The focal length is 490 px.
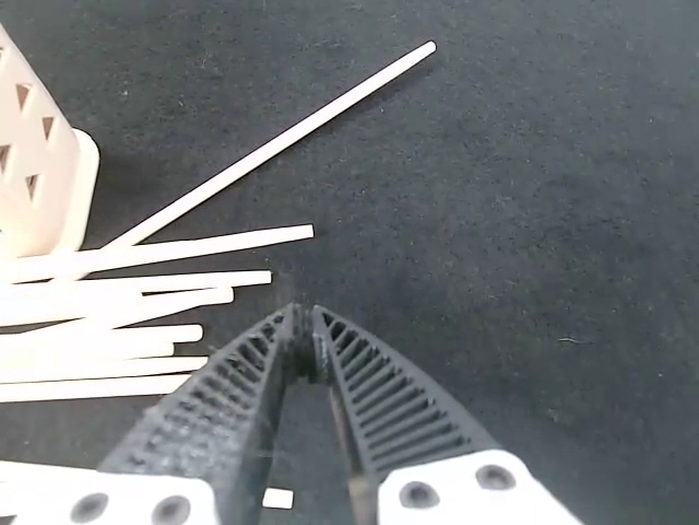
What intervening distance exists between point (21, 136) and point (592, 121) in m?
0.214

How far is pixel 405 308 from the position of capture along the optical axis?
0.579 feet

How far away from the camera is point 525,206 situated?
19.2cm

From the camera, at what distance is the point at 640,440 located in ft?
0.507

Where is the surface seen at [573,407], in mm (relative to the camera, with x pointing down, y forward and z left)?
(49, 160, -74)

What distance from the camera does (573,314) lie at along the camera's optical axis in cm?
17.3

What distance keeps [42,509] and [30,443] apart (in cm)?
11.2

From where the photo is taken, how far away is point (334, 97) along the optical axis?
0.722 feet

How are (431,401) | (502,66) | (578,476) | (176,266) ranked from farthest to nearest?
(502,66), (176,266), (578,476), (431,401)

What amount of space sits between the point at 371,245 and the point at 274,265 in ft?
0.123

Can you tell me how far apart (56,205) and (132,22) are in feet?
0.381

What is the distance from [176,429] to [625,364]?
14.5cm

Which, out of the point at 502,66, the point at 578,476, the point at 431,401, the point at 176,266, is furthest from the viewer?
the point at 502,66

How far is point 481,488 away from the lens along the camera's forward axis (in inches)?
3.01

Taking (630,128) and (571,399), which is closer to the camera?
(571,399)

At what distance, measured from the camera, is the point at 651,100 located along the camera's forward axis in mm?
210

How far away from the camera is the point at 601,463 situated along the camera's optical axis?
152 millimetres

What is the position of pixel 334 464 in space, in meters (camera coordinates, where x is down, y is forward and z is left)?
(0.065, 0.155, 0.003)

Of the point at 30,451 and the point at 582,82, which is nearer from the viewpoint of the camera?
the point at 30,451

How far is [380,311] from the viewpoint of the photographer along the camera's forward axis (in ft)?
0.580

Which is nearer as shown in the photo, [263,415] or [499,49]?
[263,415]

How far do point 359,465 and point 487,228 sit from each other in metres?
0.124

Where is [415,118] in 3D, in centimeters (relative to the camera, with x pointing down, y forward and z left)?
(-5.9, 21.3, -3.1)
